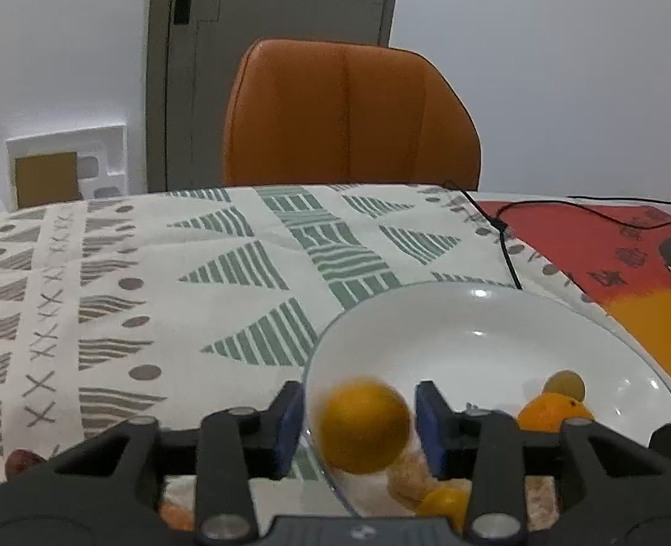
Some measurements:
Which is farther from the spot the photo was taken from, the spot at 564,113 or the spot at 160,110? The spot at 160,110 is farther.
Guess how far the spot at 241,246 is from the lens. I'd estimate 36.3 centimetres.
Distance of the spot at 96,18 from the lens? Maybe 119.7 centimetres.
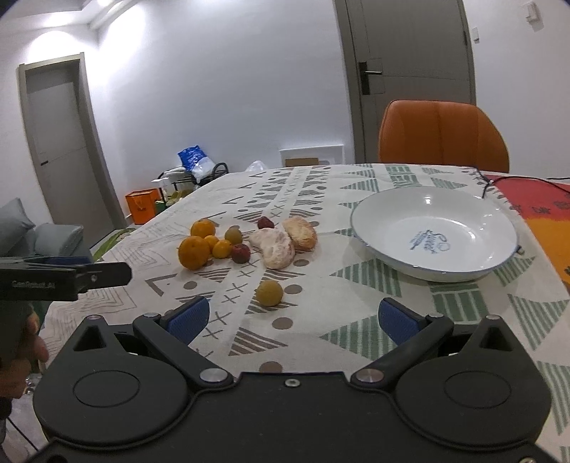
Guess how far the spot at 204,51 is from the lens. I'd estimate 157.0 centimetres.
Distance of the spot at 310,100 from the lens? Maybe 162.7 centimetres.
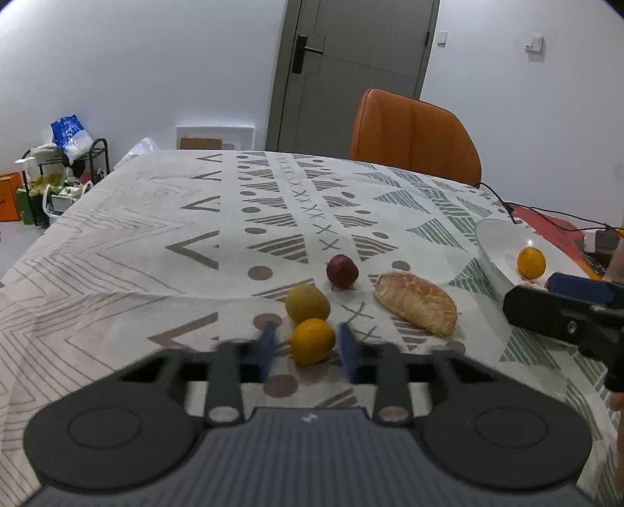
Guess how far the spot at 306,288 is from the lens. I'd estimate 17.6 centimetres.
Distance of the spot at 166,182 from the lens? Maybe 31.6 centimetres.
